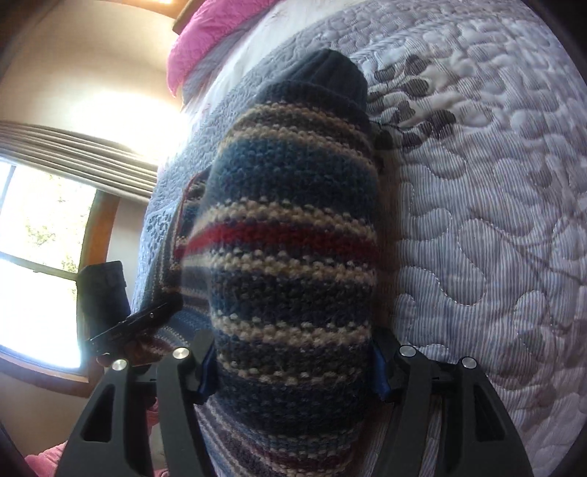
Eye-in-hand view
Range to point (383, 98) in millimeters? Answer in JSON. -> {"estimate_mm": 117}
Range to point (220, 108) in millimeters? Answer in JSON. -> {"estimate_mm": 392}
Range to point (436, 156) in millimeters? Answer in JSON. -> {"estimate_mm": 93}
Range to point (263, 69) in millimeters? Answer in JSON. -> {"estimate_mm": 267}
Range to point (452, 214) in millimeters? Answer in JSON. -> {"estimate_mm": 86}
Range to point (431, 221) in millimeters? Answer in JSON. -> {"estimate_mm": 92}
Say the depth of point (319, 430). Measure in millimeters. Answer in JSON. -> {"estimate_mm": 67}
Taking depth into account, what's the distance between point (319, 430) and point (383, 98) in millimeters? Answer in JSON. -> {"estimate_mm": 186}
